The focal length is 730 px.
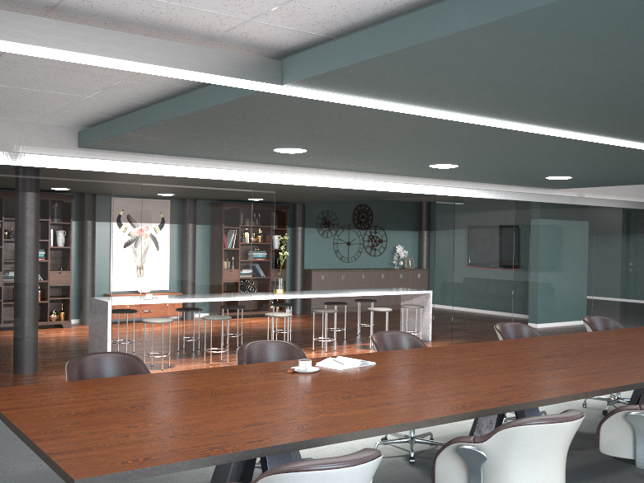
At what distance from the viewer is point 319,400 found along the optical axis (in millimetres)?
3009

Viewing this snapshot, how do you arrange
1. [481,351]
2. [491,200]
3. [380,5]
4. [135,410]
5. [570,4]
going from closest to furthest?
[570,4]
[380,5]
[135,410]
[481,351]
[491,200]

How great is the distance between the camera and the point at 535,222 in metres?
8.80

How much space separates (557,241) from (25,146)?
20.7ft

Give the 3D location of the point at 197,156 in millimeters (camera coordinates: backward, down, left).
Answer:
(-5934, -691, 1009)

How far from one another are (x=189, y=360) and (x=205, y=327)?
0.31 m

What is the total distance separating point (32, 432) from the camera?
95.8 inches

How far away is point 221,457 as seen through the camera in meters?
2.22

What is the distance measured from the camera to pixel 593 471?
4.40 metres

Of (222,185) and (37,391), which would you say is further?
(222,185)

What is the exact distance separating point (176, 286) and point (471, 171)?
9.42 ft

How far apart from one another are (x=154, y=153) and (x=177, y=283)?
43.5 inches

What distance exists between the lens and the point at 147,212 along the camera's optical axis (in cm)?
596

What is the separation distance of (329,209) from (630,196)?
598 cm

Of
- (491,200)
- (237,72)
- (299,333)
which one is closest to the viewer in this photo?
(237,72)

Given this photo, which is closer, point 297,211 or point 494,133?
point 494,133

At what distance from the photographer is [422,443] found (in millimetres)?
4679

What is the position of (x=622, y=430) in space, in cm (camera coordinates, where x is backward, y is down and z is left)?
(-332, 86, -137)

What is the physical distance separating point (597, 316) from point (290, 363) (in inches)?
137

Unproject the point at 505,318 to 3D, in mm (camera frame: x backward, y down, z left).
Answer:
(-8497, 897, -2127)

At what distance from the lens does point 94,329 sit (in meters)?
5.72

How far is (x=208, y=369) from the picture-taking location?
3664mm

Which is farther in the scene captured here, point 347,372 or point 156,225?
point 156,225
